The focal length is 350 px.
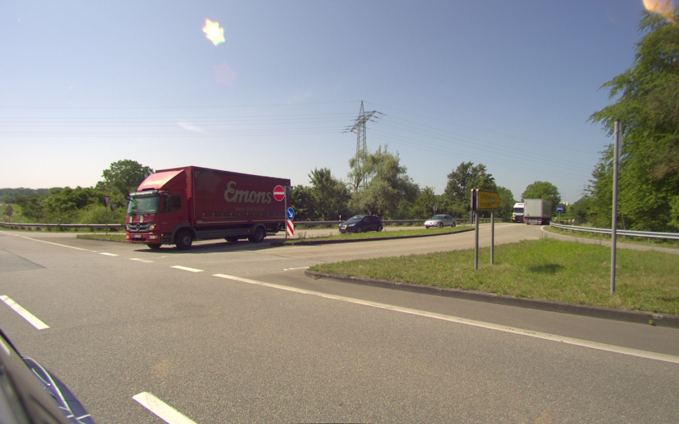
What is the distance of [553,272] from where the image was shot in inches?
300

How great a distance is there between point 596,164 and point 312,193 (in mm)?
30836

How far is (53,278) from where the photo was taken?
27.3 ft

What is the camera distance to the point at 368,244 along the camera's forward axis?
17041 millimetres

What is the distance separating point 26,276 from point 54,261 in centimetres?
332

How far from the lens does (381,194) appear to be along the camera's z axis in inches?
1907

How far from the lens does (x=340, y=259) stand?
11474mm

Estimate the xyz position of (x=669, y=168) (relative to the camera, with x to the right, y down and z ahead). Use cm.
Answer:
(2264, -277, 2383)

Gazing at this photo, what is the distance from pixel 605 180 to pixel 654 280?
3122 cm

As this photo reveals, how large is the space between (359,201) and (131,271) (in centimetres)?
4038

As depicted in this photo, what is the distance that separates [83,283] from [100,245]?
12.1 meters

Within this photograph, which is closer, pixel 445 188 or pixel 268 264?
pixel 268 264

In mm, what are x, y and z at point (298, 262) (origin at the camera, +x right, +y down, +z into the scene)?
(-1115, 1558, 10987)

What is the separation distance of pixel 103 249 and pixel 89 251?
0.74 meters

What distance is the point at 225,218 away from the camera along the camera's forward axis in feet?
56.4

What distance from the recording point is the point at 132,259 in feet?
39.7

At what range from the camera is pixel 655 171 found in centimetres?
2696

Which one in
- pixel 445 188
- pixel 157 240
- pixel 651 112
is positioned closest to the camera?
pixel 157 240

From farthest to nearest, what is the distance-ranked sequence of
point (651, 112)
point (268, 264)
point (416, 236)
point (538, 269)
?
point (651, 112) → point (416, 236) → point (268, 264) → point (538, 269)

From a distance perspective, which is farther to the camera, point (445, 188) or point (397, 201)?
point (445, 188)

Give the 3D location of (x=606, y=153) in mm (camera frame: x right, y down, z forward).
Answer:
(25668, -5235, 33224)

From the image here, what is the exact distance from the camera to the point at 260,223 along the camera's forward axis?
64.0ft

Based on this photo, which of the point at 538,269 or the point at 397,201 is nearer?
the point at 538,269
